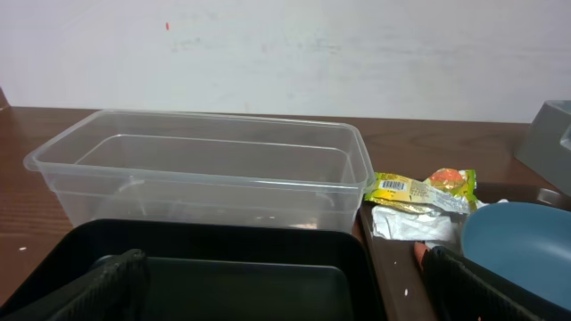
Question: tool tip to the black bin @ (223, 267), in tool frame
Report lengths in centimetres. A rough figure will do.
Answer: Estimate: 6cm left, 14cm down and 13cm forward.

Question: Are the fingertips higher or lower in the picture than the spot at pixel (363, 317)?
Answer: In the picture, the fingertips appear higher than the spot at pixel (363, 317).

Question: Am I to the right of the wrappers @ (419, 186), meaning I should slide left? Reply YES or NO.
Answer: NO

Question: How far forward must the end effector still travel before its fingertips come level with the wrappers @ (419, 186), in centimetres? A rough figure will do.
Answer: The wrappers @ (419, 186): 23cm.

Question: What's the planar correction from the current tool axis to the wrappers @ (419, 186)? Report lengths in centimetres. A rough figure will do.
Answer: It's 16cm right and 11cm down in the gripper's frame.

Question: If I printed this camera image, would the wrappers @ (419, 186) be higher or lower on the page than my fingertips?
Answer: The wrappers @ (419, 186) is higher in the camera image.

